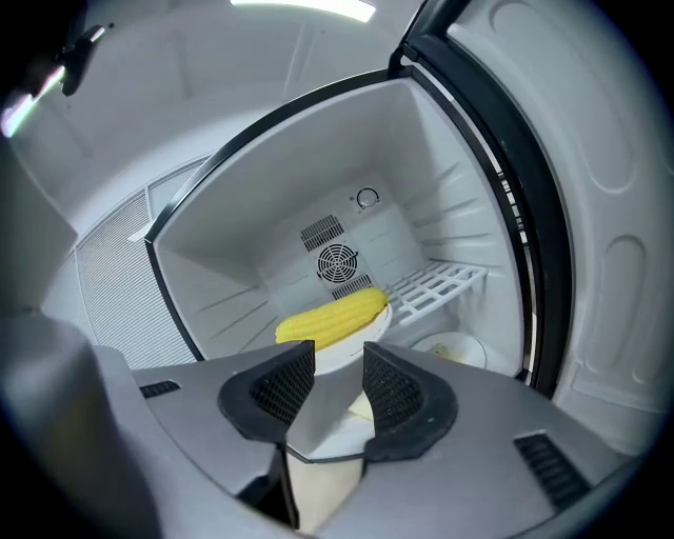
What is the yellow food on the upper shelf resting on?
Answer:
The corn is resting on a white plate.
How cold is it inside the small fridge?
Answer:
The photo can't show how cold the fridge is inside.
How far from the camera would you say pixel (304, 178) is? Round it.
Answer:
Looks like 21 cm.
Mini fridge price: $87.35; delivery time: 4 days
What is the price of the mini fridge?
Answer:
$87.35
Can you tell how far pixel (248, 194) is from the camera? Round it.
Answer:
17 cm.
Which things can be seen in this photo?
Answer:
An open mini fridge, corn, white plates, a wire-like white shelf, a round vent, a dial and gripper jaws.
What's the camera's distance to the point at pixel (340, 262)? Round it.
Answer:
32 cm.
